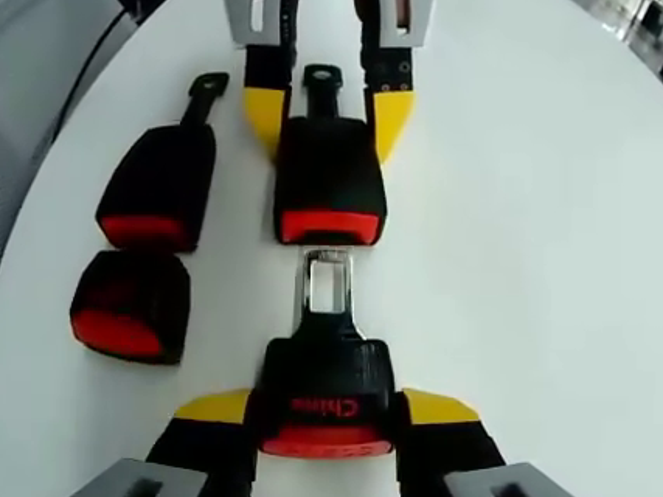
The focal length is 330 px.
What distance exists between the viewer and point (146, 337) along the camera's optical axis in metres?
0.112

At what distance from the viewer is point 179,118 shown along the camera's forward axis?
205 millimetres

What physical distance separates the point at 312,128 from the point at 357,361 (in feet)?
0.395

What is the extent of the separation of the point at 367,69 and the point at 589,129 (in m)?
0.276

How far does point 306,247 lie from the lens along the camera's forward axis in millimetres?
164

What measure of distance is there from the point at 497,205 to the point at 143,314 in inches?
7.88

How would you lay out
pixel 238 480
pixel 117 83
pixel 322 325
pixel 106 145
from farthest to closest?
pixel 117 83 > pixel 106 145 > pixel 322 325 > pixel 238 480

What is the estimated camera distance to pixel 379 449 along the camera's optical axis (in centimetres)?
10.4

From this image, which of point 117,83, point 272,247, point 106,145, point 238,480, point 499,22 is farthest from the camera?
point 499,22

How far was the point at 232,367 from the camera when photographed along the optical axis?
135 millimetres

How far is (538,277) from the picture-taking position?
0.167 meters

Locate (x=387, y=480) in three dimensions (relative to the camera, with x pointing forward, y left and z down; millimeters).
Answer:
(116, -25, 101)

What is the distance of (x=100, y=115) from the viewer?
206mm

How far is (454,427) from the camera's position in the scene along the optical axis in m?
0.079

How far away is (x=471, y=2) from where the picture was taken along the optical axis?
1.285 feet

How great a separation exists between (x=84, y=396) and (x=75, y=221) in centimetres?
10.8

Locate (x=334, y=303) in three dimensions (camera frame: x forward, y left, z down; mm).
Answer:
(147, -1, 25)

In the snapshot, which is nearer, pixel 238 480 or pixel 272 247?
pixel 238 480

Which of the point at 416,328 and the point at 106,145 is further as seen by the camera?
the point at 106,145

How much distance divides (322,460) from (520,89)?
345 millimetres

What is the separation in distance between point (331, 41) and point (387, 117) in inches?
6.54

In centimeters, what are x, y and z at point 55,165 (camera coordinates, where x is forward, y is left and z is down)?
(18.1, 21.1, -6.1)

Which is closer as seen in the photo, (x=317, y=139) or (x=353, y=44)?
(x=317, y=139)
